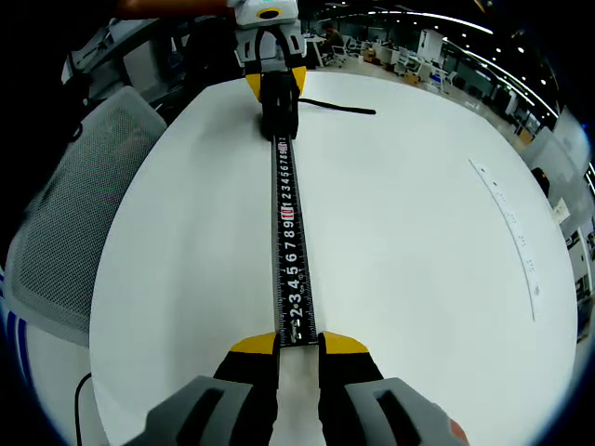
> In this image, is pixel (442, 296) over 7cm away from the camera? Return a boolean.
true
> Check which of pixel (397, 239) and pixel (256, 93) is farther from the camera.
pixel (256, 93)
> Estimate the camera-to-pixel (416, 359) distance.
11.3cm
